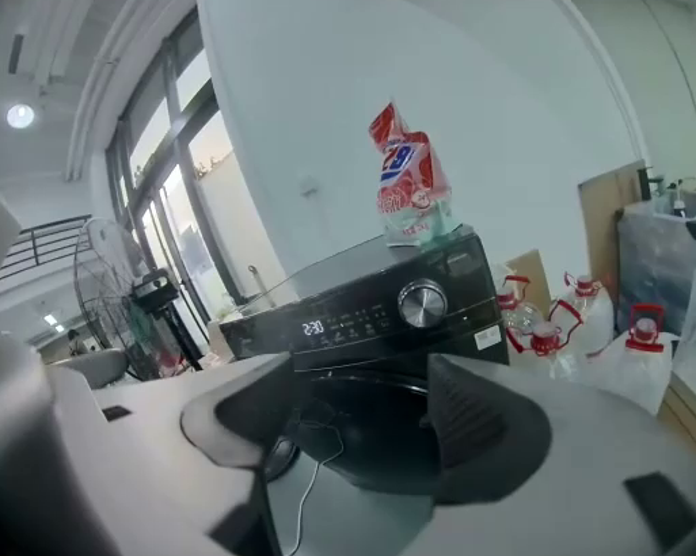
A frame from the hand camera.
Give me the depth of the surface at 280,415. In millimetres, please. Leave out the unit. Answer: 79
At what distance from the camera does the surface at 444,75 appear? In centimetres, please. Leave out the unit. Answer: 66.4
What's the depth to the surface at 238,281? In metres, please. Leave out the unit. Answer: 1.990
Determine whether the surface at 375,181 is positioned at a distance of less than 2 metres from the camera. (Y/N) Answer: Y
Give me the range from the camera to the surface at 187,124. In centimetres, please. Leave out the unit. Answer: 148.7
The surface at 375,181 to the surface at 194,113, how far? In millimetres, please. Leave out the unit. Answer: 2110
